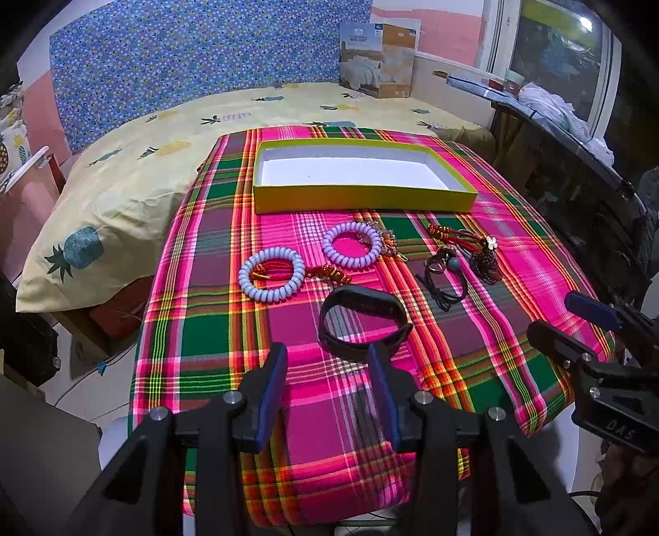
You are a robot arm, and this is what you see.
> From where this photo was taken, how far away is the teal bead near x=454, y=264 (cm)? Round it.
22
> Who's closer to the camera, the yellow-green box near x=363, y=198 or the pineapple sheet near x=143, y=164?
yellow-green box
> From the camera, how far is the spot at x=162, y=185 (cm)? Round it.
43
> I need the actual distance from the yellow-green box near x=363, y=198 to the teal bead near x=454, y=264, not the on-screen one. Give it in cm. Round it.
12
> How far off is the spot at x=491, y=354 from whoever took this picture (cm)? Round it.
17
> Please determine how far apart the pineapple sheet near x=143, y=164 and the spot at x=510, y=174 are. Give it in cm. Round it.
154
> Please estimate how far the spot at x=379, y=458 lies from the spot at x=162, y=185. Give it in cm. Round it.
59
